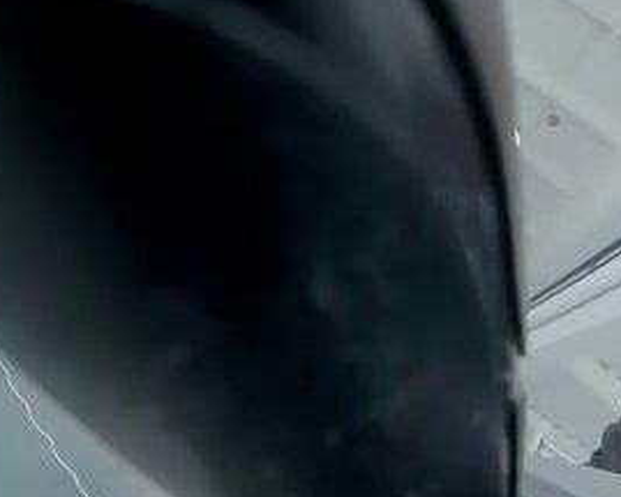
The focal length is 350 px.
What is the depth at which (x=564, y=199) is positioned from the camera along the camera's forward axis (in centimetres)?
512.7

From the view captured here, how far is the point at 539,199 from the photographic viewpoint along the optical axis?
5586 millimetres

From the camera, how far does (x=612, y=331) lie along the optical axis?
59.55 inches

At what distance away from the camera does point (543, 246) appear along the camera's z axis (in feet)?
19.207

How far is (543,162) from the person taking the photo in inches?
197.96

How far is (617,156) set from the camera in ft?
12.587

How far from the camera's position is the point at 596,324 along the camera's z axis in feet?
5.259

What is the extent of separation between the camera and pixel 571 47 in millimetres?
3506
